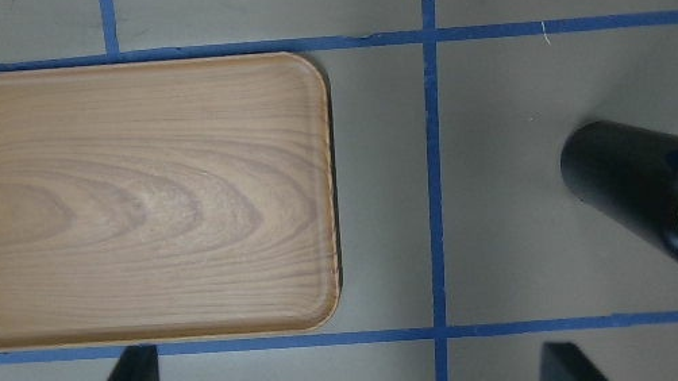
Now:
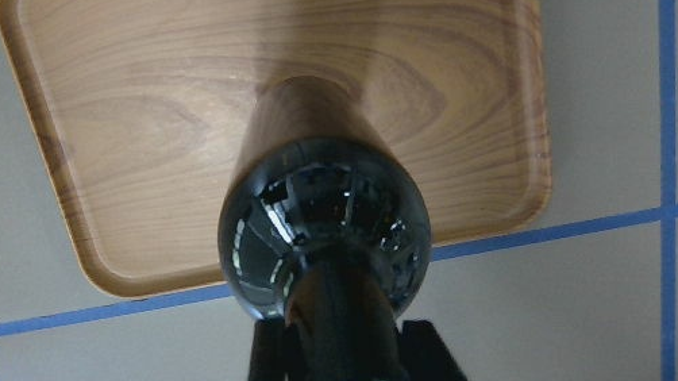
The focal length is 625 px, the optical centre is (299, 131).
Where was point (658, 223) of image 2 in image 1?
[432, 341]
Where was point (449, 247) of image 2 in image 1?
[256, 340]
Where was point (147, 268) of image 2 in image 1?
[12, 325]
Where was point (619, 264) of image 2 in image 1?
[400, 372]
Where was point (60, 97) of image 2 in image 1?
out of view
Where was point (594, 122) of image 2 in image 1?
[379, 250]
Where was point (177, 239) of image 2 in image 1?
[40, 304]
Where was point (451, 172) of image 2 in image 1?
[264, 276]
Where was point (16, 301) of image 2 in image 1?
out of view
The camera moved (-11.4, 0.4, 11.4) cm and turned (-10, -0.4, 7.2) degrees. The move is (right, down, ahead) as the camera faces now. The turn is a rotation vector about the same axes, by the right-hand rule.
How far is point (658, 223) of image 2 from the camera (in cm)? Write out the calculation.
In image 1: (432, 341)
Lens distortion: small
Corrected for the turn = (432, 341) rotated by (10, 0.4, -7.2) degrees = (449, 208)
Parallax in x = 449 − 658 = -209 px
Pixels from centre = 449 − 299 = 150 px
Depth = (focal length × move right − pixels from centre × move ahead) / parallax = (625 × (-11.4) − 150 × 11.4) / (-209) = (-7125 − 1710) / (-209) = -8835 / (-209) = 42.3 cm
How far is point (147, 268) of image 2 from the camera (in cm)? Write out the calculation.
In image 1: (12, 325)
Lens distortion: small
Corrected for the turn = (12, 325) rotated by (10, 0.4, -7.2) degrees = (48, 242)
Parallax in x = 48 − 147 = -99 px
Pixels from centre = 48 − 299 = -251 px
Depth = (focal length × move right − pixels from centre × move ahead) / parallax = (625 × (-11.4) − (-251) × 11.4) / (-99) = (-7125 − (-2861.4)) / (-99) = -4263.6 / (-99) = 43.1 cm
